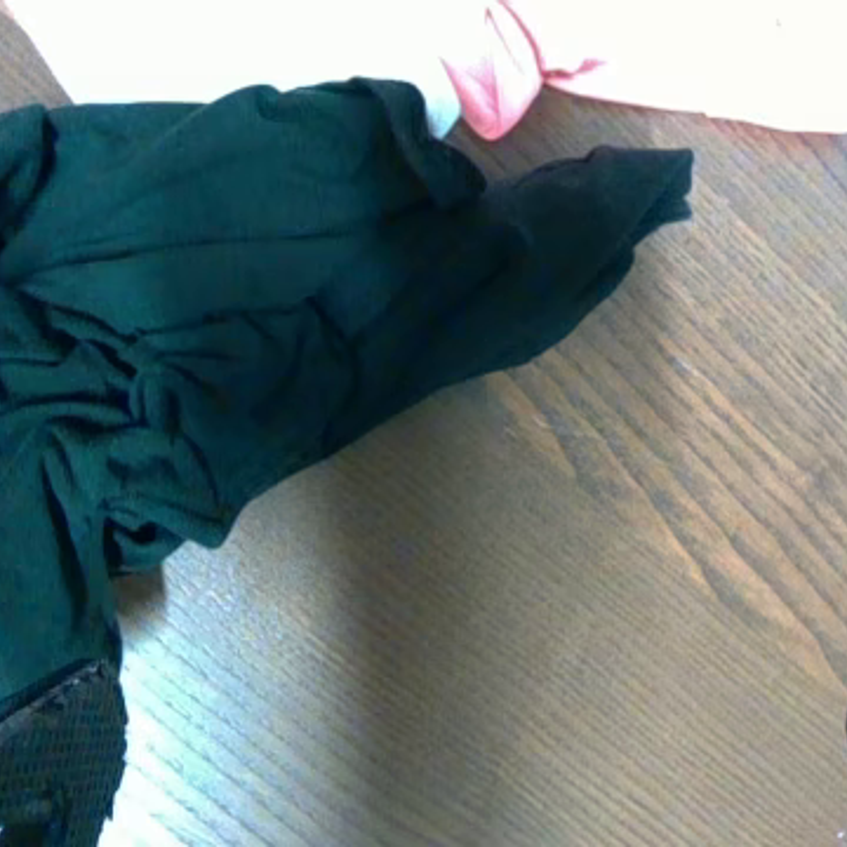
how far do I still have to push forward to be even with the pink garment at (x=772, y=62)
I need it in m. Around 0.293 meters
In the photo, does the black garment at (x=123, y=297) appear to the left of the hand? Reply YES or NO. YES
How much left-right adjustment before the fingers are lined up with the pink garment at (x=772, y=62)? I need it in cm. Right by 13.0 centimeters
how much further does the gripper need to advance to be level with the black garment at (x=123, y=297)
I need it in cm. Around 11.8 centimeters
